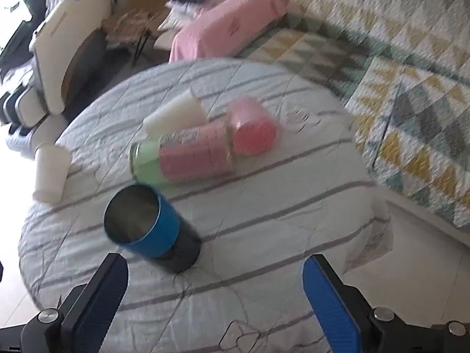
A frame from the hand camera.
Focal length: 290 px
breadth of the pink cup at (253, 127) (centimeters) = 6
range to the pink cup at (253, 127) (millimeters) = 358
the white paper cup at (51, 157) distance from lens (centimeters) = 42
